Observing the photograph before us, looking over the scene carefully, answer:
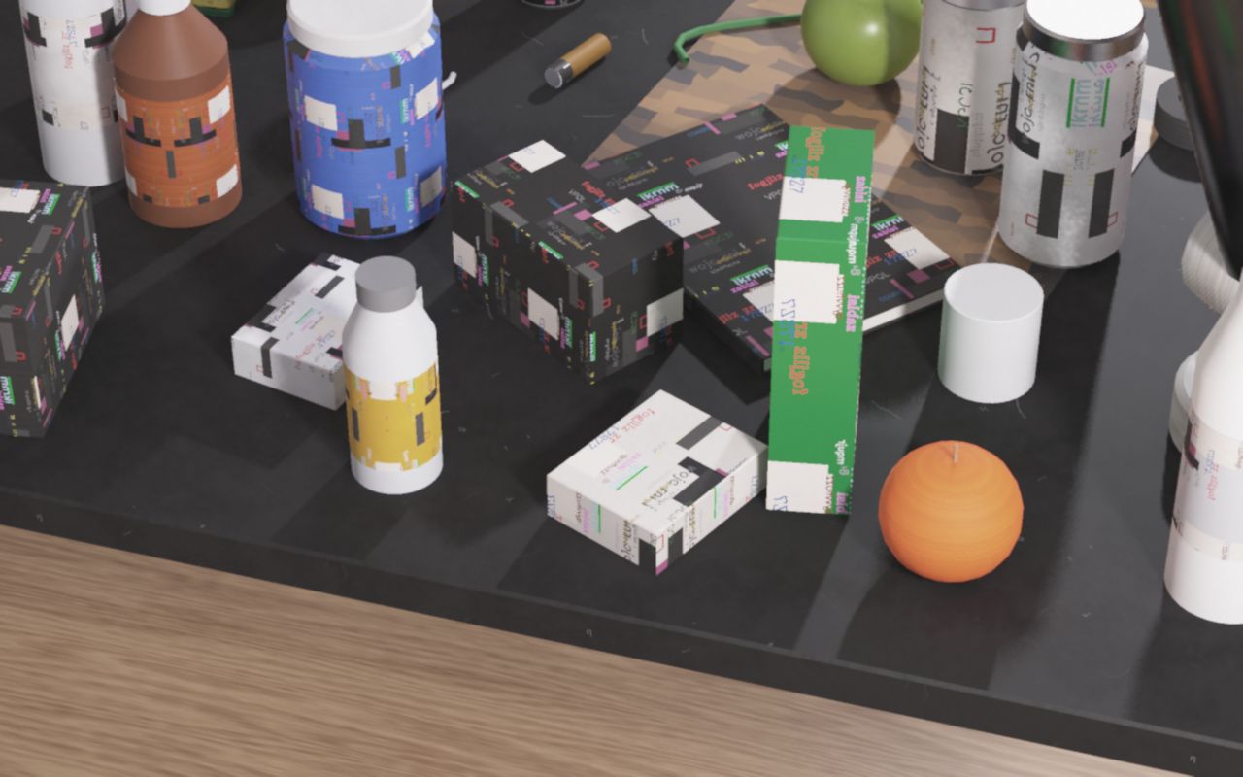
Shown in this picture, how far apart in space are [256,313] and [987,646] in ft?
1.463

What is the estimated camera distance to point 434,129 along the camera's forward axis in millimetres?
1704

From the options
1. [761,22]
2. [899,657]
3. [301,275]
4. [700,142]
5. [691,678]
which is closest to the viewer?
[899,657]

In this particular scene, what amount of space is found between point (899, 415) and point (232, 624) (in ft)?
3.129

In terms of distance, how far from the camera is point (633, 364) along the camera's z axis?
1636mm

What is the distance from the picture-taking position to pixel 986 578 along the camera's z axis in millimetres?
1499

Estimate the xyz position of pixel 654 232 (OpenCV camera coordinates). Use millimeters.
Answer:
(18, -84, 1614)

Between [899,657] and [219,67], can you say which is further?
[219,67]

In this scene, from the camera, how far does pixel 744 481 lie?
1.532 metres

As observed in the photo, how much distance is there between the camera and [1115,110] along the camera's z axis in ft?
5.354

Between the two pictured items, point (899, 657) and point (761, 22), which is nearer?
point (899, 657)

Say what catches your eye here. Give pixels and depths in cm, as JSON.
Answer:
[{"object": "cylinder", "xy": [990, 332], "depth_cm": 157.9}, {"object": "jar", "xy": [366, 114], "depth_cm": 166.7}]

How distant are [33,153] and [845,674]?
2.100 feet

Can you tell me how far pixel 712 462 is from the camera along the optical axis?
1.527m

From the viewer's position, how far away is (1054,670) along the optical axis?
144.7 cm

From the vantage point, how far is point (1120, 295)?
1.684m

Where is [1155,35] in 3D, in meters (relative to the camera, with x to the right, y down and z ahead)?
(0.339, -0.224, 1.899)

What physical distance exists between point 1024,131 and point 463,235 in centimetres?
31.6
